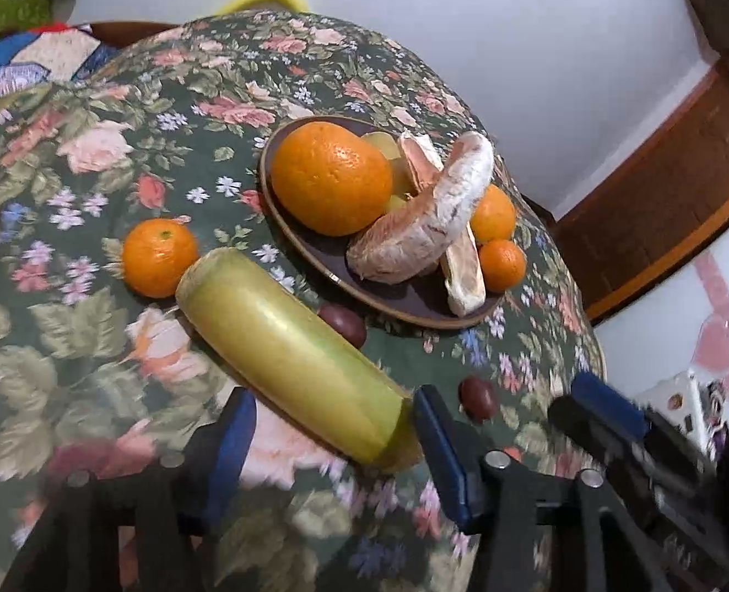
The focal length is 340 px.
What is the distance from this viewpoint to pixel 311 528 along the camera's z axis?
102 mm

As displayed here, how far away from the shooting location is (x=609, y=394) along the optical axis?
152 mm

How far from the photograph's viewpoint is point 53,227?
0.103 m

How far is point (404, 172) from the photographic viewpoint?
7.43 inches

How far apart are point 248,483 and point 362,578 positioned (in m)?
0.059

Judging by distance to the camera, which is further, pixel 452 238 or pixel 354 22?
pixel 354 22

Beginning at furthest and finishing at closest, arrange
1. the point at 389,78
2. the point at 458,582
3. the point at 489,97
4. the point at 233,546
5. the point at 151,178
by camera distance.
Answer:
the point at 489,97 > the point at 389,78 > the point at 151,178 > the point at 458,582 > the point at 233,546

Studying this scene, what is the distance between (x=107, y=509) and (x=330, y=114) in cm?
36.8

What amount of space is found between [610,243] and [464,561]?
222.0 centimetres

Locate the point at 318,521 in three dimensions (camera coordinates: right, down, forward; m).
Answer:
(-0.016, 0.083, 0.105)

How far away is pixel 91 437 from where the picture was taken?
0.076 meters

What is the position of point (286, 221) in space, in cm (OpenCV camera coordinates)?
(-4.0, -3.9, 16.9)

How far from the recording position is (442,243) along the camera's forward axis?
0.152 m

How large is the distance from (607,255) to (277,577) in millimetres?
2275

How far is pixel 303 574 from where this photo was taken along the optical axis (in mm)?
89

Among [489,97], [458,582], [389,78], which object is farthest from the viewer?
[489,97]

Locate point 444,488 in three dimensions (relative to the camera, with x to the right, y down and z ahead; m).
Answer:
(0.021, 0.049, 0.075)

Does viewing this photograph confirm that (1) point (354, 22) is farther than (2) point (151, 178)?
Yes

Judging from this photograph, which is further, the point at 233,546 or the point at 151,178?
the point at 151,178

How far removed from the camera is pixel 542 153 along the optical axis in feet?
5.660

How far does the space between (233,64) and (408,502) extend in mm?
383

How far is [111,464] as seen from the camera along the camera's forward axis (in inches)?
3.00
